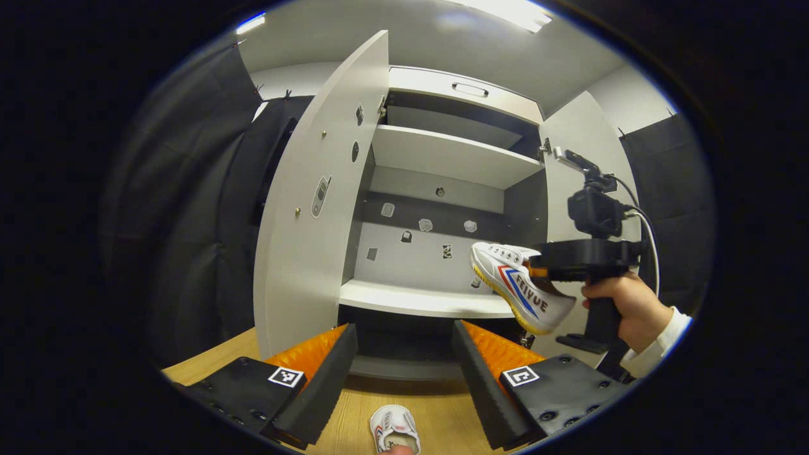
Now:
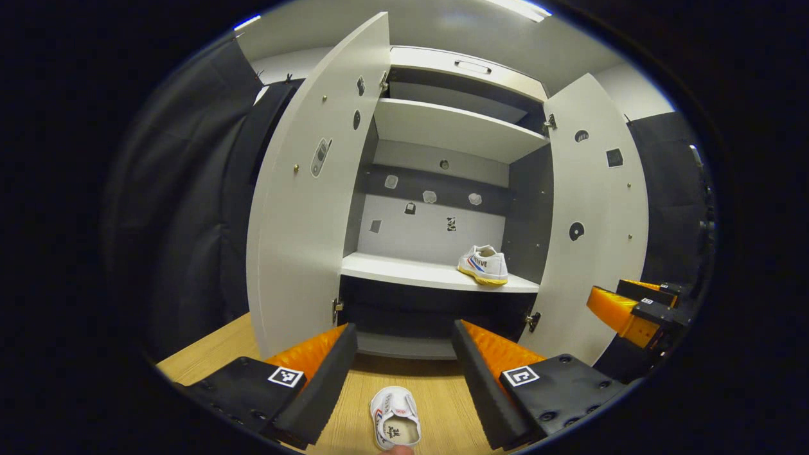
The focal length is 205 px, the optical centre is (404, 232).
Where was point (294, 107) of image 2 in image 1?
[295, 143]
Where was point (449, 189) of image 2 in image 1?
[445, 217]
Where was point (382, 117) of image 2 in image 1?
[380, 144]
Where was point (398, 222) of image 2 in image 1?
[394, 250]
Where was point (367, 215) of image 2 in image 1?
[364, 243]
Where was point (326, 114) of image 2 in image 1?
[325, 149]
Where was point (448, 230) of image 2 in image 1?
[443, 257]
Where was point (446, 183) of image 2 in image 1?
[442, 211]
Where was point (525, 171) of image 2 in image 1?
[520, 197]
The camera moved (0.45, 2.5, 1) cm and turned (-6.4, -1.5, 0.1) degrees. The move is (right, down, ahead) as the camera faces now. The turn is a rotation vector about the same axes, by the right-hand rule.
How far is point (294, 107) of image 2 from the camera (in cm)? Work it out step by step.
Match in image 1: (295, 143)
Lens distortion: too large to triangulate
Depth by eye ≈ 13.2 cm
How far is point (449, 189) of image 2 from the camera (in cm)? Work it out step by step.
Match in image 1: (445, 217)
Lens distortion: small
Without the rotation = (445, 217) rotated by (6.4, 1.5, -0.1) degrees = (451, 193)
Shift in y = 193 - 189 = 4 px, too small to triangulate
Depth by eye ≈ 65.4 cm
